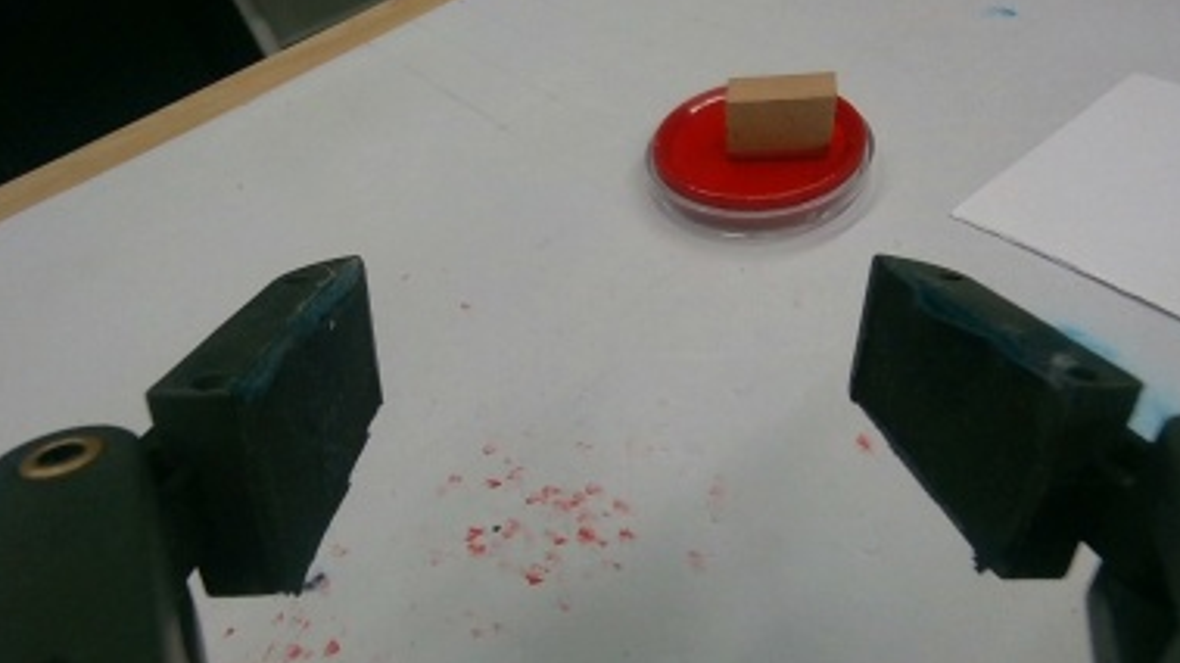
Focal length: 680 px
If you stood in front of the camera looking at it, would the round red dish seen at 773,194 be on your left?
yes
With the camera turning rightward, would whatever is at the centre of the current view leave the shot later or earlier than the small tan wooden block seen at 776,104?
earlier
